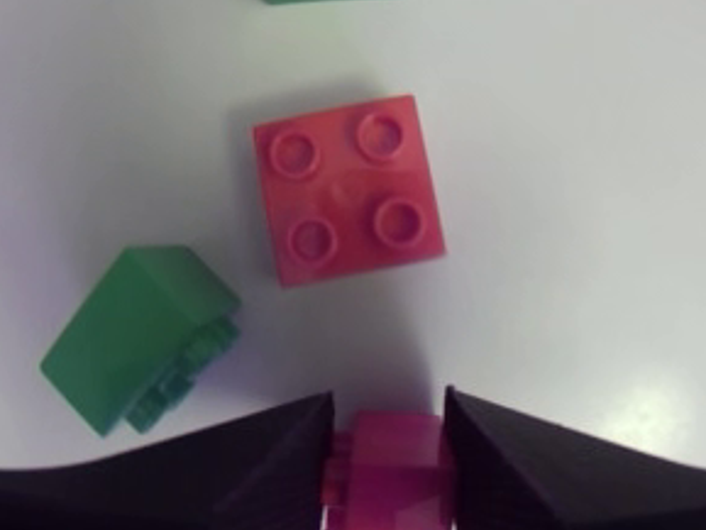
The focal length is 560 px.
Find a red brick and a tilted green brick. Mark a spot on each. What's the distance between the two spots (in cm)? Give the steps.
Red brick: pixel (348, 189), depth ≈ 10.1 cm
Tilted green brick: pixel (140, 338), depth ≈ 9.0 cm
Offset in the image plane ≈ 4.5 cm
Depth offset = 10.1 - 9.0 = 1.1 cm
Total distance = √(offset in the image plane² + depth offset²) = √(4.5² + 1.1²) = 4.6 cm
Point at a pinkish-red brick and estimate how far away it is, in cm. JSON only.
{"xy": [387, 521], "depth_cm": 8.8}
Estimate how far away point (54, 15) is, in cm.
11.6
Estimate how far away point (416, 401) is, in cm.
12.1
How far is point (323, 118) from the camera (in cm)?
10.1
